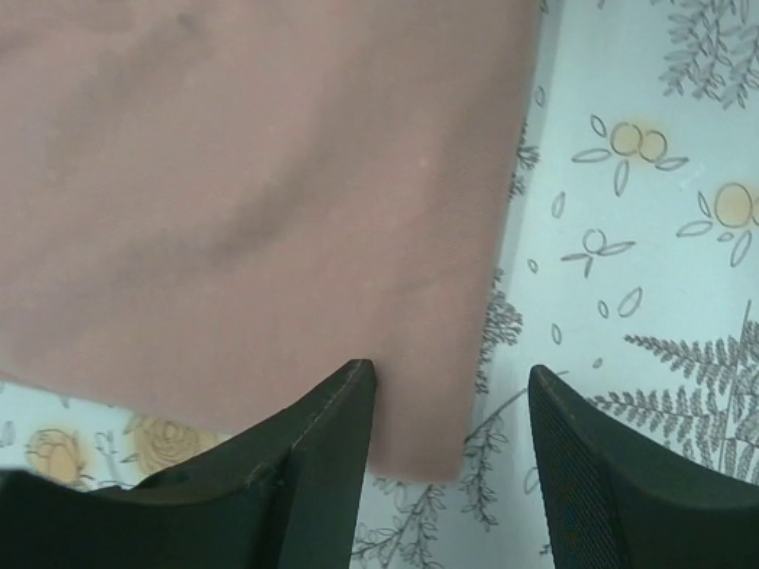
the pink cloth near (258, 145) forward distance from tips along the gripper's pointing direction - 6.6 cm
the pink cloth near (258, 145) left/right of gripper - left
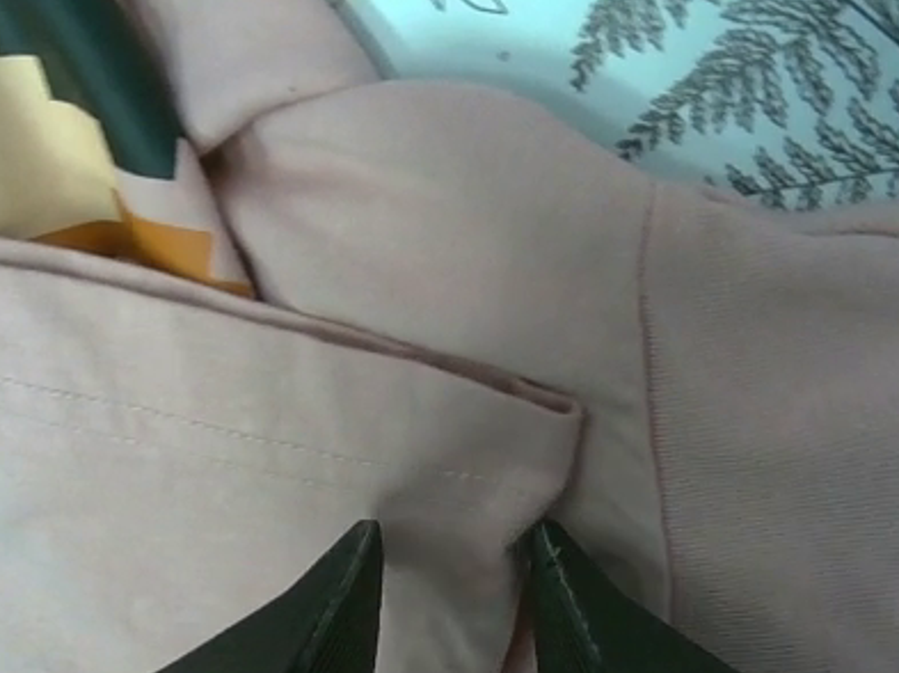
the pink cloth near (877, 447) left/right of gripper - right
